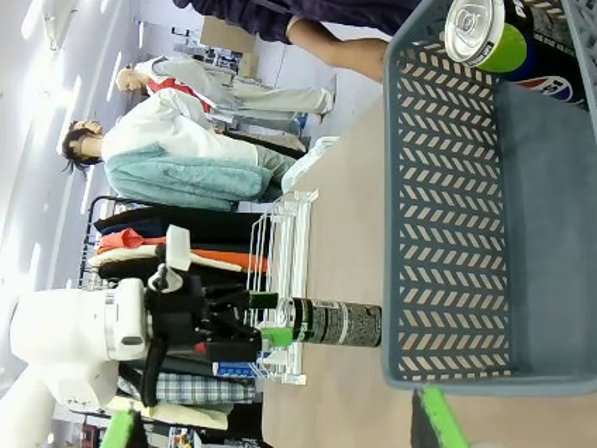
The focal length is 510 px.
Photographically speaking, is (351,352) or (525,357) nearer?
(525,357)

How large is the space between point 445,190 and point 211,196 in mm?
1878

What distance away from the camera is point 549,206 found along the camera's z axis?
40.7cm

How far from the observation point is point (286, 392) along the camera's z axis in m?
1.075

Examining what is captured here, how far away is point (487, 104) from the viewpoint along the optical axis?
48.1cm

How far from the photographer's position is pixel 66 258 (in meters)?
5.064

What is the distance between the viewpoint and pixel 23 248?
4.144m

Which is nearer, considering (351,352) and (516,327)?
(516,327)

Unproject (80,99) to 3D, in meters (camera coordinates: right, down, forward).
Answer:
(-2.281, -1.319, 4.926)

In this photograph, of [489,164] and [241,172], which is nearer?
[489,164]

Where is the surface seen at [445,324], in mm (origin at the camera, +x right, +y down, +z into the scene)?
(120, 81, 398)

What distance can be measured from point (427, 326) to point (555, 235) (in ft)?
0.446

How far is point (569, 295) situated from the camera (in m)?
0.368

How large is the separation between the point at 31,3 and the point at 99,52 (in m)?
1.520

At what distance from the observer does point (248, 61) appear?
5608 mm

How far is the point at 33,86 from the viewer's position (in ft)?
13.117

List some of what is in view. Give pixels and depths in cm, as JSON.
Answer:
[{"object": "grey basket", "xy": [544, 168], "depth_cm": 42.1}, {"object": "Pepsi can", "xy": [501, 42], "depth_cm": 30.3}]

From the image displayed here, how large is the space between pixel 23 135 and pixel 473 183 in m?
4.422
